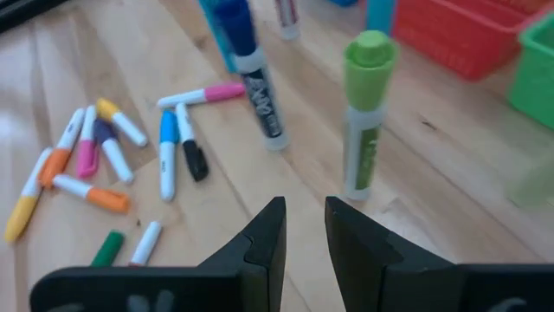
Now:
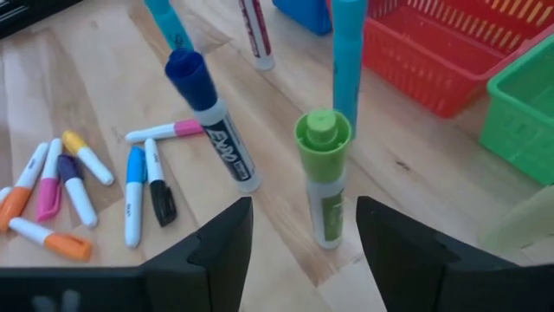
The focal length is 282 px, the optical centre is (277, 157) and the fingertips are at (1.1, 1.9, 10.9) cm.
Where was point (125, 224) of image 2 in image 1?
[161, 179]
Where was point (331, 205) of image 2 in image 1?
[368, 141]
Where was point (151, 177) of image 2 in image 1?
[183, 137]
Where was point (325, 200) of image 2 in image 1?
[363, 133]
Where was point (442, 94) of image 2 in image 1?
[471, 54]
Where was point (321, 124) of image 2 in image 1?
[370, 41]
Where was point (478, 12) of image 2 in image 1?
out of view
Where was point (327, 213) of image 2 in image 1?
[363, 152]
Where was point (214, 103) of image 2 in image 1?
[256, 49]
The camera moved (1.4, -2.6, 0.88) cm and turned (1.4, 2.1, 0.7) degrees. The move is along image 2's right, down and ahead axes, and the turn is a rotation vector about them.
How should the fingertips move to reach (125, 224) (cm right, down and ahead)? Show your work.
Same point in image 1: (161, 179)
Lens distortion: small
Without the rotation = (161, 179) rotated by (-1.4, -2.1, -0.7) degrees = (149, 188)
Parallax in y = 188 - 224 = -36 px
Pixels from centre = 188 - 157 = 31 px
Depth = (focal length * move down - pixels from centre * move ahead) / parallax = (282 * (-2.6) - 31 * 0.88) / (-36) = (-733.2 - 27.28) / (-36) = -760.48 / (-36) = 21.1 cm
Right of the camera ~ -11.5 cm
Down from the camera ~ 5.1 cm
From the fingertips = (right, down, depth) - fingertips = (-11.5, 5.1, 21.1) - (1.1, 1.9, 10.9) = (-12.6, 3.2, 10.2) cm
Between the fingers? no
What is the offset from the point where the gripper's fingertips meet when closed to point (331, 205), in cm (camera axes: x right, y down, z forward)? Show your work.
Same point in image 1: (368, 141)
Lens distortion: small
Without the rotation = (368, 141) rotated by (-1.4, -2.1, -0.7) degrees = (356, 147)
Parallax in y = 147 - 205 = -58 px
Pixels from centre = 147 - 157 = -10 px
Depth = (focal length * move down - pixels from centre * move ahead) / parallax = (282 * (-2.6) - (-10) * 0.88) / (-58) = (-733.2 - (-8.8)) / (-58) = -724.4 / (-58) = 12.5 cm
Right of the camera = (x - centre x) * depth / focal length = (331 - 277) * 12.5 / 282 = 2.4 cm
Down from the camera = (y - centre y) * depth / focal length = (205 - 157) * 12.5 / 282 = 2.1 cm
From the fingertips = (right, down, depth) - fingertips = (2.4, 2.1, 12.5) - (1.1, 1.9, 10.9) = (1.3, 0.2, 1.6) cm
Between the fingers? maybe
